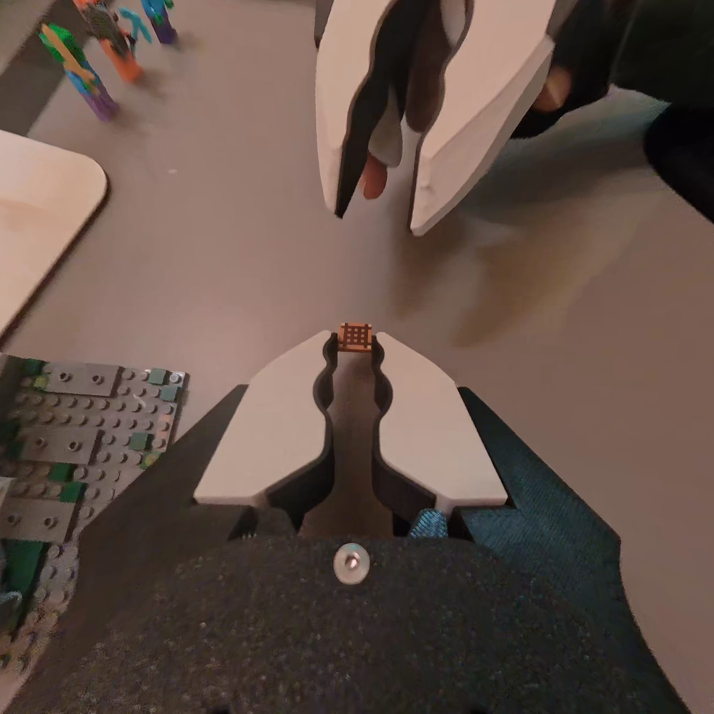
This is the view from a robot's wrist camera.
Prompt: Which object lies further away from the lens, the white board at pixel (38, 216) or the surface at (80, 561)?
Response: The white board at pixel (38, 216)

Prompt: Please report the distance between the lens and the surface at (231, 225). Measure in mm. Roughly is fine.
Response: ~188 millimeters

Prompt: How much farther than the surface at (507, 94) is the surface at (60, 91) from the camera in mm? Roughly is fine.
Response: ~135 millimeters

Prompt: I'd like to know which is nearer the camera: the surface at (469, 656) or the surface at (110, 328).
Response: The surface at (469, 656)

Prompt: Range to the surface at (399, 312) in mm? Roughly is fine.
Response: ~173 millimeters

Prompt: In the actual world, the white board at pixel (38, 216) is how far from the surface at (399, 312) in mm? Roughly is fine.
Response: ~226 millimeters

